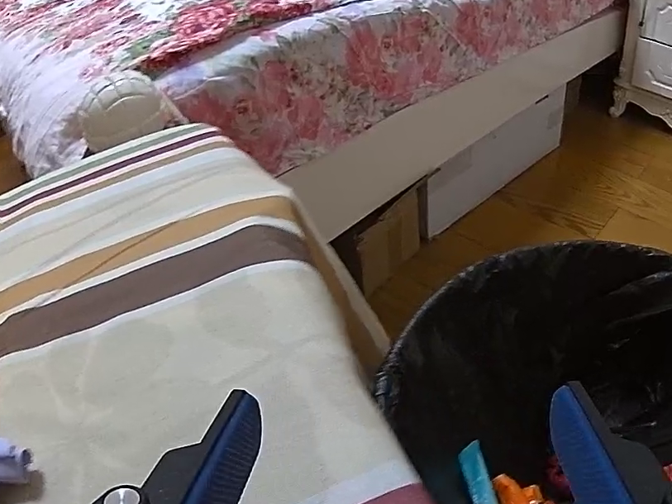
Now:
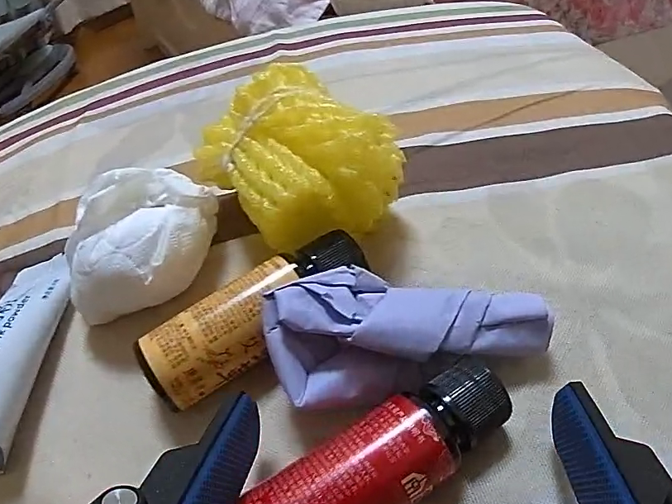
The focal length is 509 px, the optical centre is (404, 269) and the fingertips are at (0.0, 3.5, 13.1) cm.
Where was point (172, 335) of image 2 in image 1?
out of view
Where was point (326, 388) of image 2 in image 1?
out of view
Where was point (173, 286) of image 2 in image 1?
out of view
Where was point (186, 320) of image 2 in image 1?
out of view
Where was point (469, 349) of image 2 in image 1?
out of view
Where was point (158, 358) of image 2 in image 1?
out of view
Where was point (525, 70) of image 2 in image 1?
[142, 210]
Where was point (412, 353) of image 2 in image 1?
out of view
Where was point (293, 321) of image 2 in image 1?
out of view
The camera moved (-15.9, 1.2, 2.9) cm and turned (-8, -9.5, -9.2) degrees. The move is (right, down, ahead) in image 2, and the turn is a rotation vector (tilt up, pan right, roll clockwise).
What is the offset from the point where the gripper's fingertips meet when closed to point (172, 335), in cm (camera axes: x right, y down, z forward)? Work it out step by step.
In image 1: out of view, so can't triangulate
Depth by eye ≈ 12.3 cm
Right of the camera ≈ -6.1 cm
Down from the camera ≈ 1.7 cm
From the fingertips = (right, down, depth) - fingertips = (-6.1, 1.7, 12.3) - (0.0, 3.5, 13.1) = (-6.1, -1.8, -0.8) cm
Would the fingertips close on that exact spot? no
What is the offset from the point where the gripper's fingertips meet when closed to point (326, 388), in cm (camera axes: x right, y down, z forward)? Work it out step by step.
In image 1: out of view, so can't triangulate
Depth by eye ≈ 11.7 cm
Right of the camera = (x - centre x) * depth / focal length = (326 - 404) * 11.7 / 509 = -1.8 cm
Down from the camera = (y - centre y) * depth / focal length = (388 - 269) * 11.7 / 509 = 2.7 cm
From the fingertips = (right, down, depth) - fingertips = (-1.8, 2.7, 11.7) - (0.0, 3.5, 13.1) = (-1.8, -0.8, -1.4) cm
Would the fingertips close on that exact spot? yes
